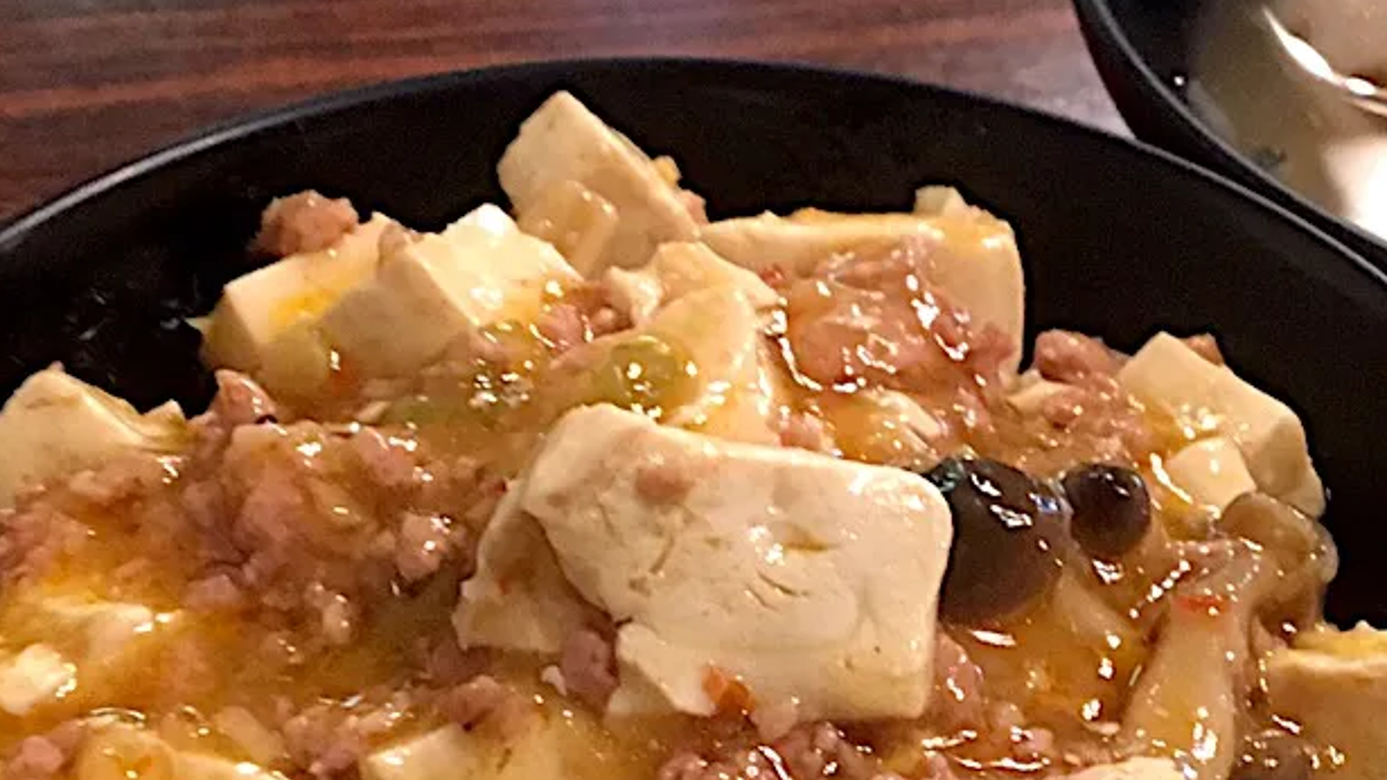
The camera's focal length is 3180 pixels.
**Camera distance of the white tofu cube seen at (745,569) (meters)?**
0.282 m.

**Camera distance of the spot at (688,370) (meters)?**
0.302 m.

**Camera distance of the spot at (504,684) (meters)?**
0.282 m.

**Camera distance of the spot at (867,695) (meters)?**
0.282 m.

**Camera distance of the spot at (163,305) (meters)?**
0.350 m.

